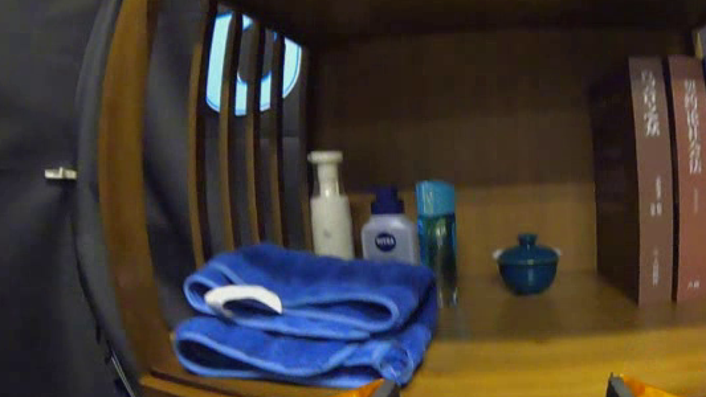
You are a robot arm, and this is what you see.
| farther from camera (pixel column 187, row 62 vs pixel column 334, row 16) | pixel column 187, row 62 |
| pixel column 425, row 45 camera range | 659 mm |
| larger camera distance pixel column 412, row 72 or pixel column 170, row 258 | pixel column 170, row 258 |
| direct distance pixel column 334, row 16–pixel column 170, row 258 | 1029 mm |
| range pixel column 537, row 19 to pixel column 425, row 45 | 185 mm |
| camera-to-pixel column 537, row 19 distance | 549 mm |
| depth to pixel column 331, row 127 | 715 mm |
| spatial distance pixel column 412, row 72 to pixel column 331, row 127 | 166 mm |
